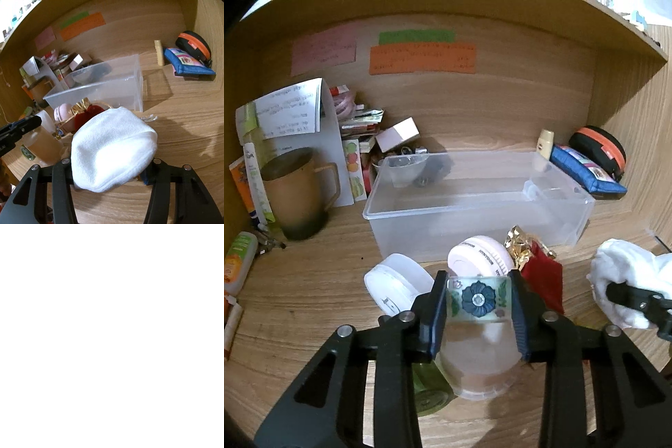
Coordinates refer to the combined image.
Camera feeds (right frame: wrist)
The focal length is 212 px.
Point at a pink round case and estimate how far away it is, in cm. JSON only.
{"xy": [480, 257], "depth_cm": 16.8}
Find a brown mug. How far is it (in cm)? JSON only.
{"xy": [298, 192], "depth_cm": 19.9}
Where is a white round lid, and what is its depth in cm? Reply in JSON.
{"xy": [395, 281], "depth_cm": 13.9}
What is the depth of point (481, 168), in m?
0.34
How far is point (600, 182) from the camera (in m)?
0.36
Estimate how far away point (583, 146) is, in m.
0.42
